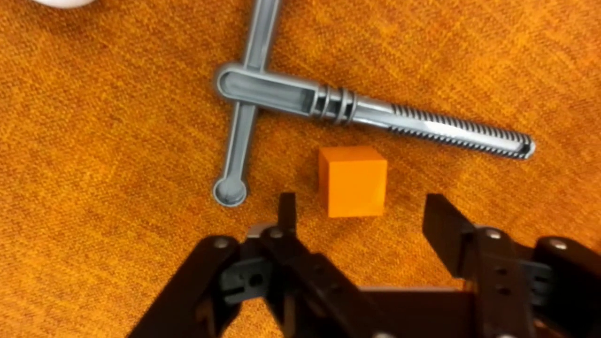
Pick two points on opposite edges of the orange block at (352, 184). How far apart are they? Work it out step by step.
True span ≈ 3.1 cm
Edge pixels: (352, 146), (353, 216)
Span in pixels = √((353 − 352)² + (216 − 146)²) = 70 px
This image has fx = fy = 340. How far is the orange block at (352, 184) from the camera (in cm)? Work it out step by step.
Distance from the camera = focal length × true span / span in pixels = 340 × 3.1 / 70 = 15.1 cm
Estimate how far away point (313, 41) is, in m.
0.146
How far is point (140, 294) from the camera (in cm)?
18.1
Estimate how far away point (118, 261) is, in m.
0.173
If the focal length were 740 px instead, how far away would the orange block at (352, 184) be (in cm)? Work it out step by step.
Distance from the camera = focal length × true span / span in pixels = 740 × 3.1 / 70 = 32.8 cm
